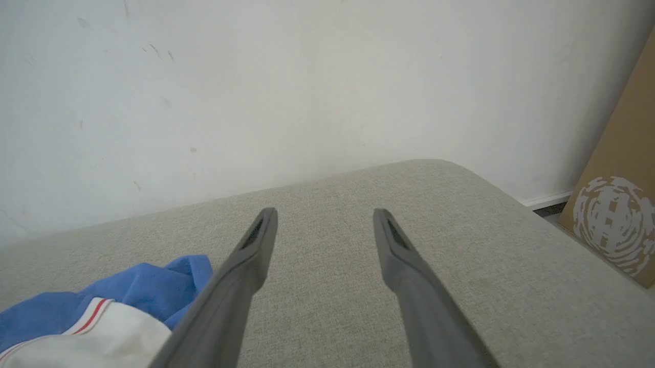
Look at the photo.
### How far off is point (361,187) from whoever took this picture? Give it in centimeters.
Point (361,187) sits about 35.3 centimeters away.

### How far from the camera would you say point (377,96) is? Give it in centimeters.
Depth: 44.9 centimeters.

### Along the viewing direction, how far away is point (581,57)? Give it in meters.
Close to 0.469 meters.

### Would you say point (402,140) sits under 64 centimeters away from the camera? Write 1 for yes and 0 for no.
1

